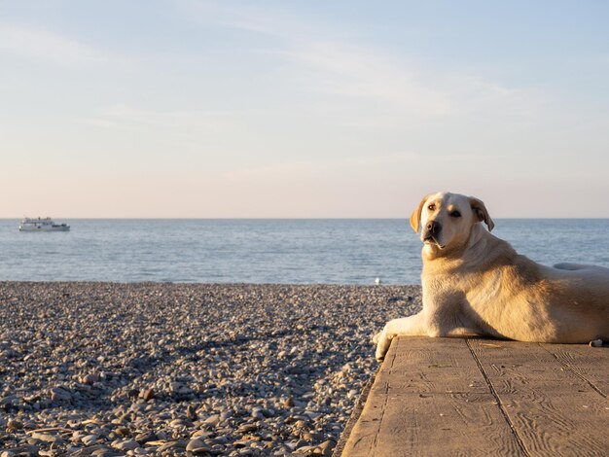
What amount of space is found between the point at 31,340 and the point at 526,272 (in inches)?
363

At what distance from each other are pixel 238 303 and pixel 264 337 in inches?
244

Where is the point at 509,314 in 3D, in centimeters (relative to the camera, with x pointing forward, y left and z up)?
(538, -159, -67)

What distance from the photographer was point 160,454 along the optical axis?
537cm

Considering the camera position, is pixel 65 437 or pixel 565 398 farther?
pixel 65 437

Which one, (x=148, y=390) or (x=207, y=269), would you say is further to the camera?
(x=207, y=269)

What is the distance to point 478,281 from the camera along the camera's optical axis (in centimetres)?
556

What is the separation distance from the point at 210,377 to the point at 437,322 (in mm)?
4158

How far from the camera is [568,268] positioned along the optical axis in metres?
5.81

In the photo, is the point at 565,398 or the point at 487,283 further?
the point at 487,283

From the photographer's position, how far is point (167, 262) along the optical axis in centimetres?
4866

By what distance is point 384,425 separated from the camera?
9.52 feet

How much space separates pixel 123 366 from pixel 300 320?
5370 millimetres

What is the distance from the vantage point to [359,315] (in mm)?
15578

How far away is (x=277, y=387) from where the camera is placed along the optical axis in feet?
27.6

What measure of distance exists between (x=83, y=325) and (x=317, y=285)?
538 inches

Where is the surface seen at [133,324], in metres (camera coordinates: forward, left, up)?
(14.19, 3.49, -1.96)

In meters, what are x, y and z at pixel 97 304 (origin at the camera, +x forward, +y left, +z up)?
(17.94, 5.34, -1.97)

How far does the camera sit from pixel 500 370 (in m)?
4.19

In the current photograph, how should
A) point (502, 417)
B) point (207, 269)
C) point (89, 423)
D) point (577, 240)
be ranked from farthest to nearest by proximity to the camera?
point (577, 240)
point (207, 269)
point (89, 423)
point (502, 417)

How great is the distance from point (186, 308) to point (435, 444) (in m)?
15.0

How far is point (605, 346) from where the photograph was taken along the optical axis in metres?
5.11

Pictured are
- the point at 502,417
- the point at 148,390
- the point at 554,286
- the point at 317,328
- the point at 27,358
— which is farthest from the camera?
the point at 317,328
